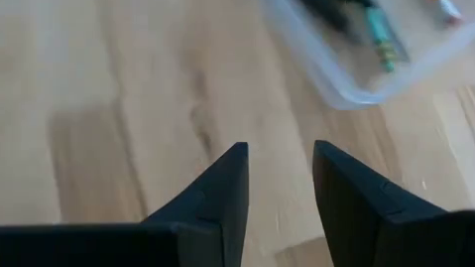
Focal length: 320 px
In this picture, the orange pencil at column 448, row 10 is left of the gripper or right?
right
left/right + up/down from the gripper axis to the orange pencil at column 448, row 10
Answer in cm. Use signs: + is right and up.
[12, 4]
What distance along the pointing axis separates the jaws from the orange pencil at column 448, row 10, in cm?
12
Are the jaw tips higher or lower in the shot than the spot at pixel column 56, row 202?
higher
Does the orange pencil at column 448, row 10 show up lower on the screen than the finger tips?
no
